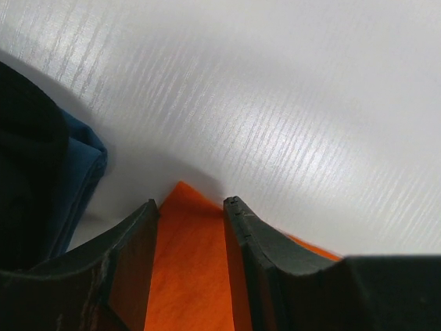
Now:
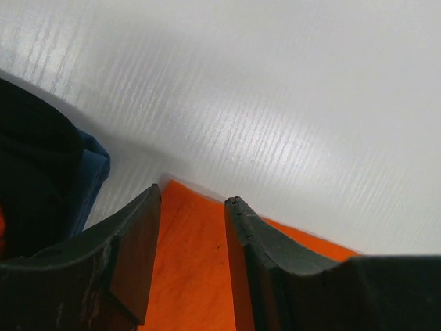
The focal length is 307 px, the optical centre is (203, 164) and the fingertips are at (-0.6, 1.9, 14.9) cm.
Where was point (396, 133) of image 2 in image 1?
out of view
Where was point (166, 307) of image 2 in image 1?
[166, 327]
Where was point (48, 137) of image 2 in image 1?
[29, 122]
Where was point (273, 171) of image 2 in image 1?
[300, 180]
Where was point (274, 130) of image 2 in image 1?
[305, 132]
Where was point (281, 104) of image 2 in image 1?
[314, 101]
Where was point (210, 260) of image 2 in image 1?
[219, 278]
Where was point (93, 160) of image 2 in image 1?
[83, 153]
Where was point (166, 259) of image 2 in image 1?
[168, 273]
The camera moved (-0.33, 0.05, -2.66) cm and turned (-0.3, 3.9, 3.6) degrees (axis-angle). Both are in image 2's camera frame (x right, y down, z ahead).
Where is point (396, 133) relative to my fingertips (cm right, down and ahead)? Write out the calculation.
Match in image 1: out of view, so can't triangulate
Depth by eye ~ 21.2 cm
Right of the camera ~ 13.6 cm
Down from the camera ~ -2.1 cm
From the fingertips = (right, down, depth) - fingertips = (13.6, -2.1, 21.2) - (-0.6, 1.9, 14.9) = (14.2, -4.0, 6.3) cm
Between the fingers? no
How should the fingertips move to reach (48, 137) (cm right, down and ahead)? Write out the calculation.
Match in image 1: (29, 122)
Lens distortion: small
With the camera's turn undone = (29, 122) rotated by (0.3, -3.9, -3.6) degrees = (-2, 131)
Shift in x = -2 - 48 = -50 px
Pixels from centre = -2 - 203 = -205 px
Depth = (focal length * move right - pixels from centre * move ahead) / shift = (307 * (-0.33) - (-205) * (-2.66)) / (-50) = (-101.31 - 545.3) / (-50) = -646.61 / (-50) = 12.9 cm
Right of the camera = (x - centre x) * depth / focal length = (48 - 203) * 12.9 / 307 = -6.5 cm
Down from the camera = (y - centre y) * depth / focal length = (137 - 164) * 12.9 / 307 = -1.1 cm
From the fingertips = (right, down, depth) - fingertips = (-6.5, -1.1, 12.9) - (-0.6, 1.9, 14.9) = (-5.9, -3.0, -2.0) cm
Between the fingers? no
